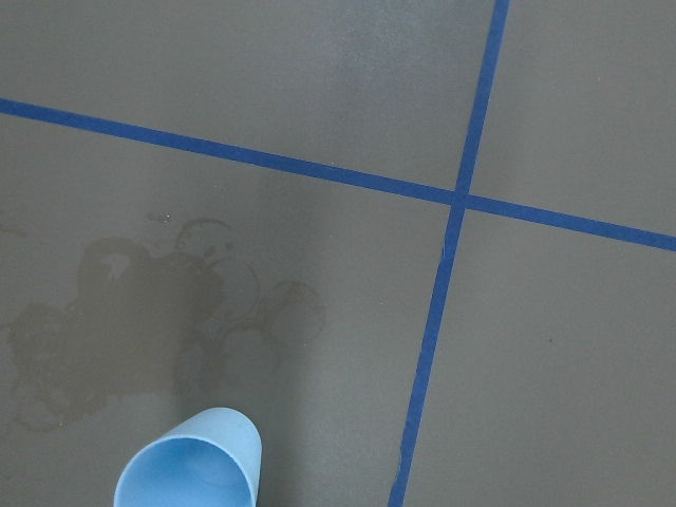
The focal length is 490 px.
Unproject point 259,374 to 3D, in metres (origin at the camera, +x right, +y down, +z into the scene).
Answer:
(-0.055, 0.086, 0.343)

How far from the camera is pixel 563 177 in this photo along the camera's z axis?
341 mm

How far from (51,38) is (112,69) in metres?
0.049

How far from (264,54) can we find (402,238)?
162mm

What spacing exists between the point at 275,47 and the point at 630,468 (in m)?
0.388

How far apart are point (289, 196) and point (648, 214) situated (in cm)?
25.1

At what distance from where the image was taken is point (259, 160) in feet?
1.123

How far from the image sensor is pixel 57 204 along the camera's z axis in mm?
344

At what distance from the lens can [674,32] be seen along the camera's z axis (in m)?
0.339

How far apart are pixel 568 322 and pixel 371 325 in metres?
0.138

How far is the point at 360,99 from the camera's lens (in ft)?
1.121

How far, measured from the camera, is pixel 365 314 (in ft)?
1.122

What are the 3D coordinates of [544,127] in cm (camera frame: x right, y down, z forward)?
(14.4, -8.7, 34.1)

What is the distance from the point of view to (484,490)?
1.122 ft

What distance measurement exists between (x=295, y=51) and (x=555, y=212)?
21.4 cm

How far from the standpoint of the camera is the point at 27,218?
0.344 m

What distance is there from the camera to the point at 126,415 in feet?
1.127

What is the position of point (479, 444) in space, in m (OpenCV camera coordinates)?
(0.099, 0.135, 0.342)
